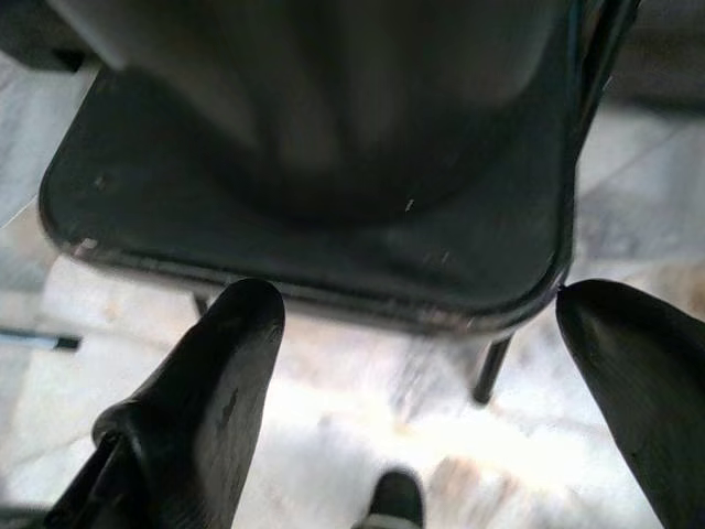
hey which is further back, the surface at <66, 353> or the surface at <485, 175>
Answer:
surface at <66, 353>
hey which is further back, the surface at <693, 490> or the surface at <415, 218>
Answer:
surface at <415, 218>
Estimate the camera's range to the surface at <481, 235>. [centimetres] Digits only.
Answer:
28.1
Tell me the distance from the camera to the surface at <106, 234>. [centimetres] Digits only.
Answer:
31.0
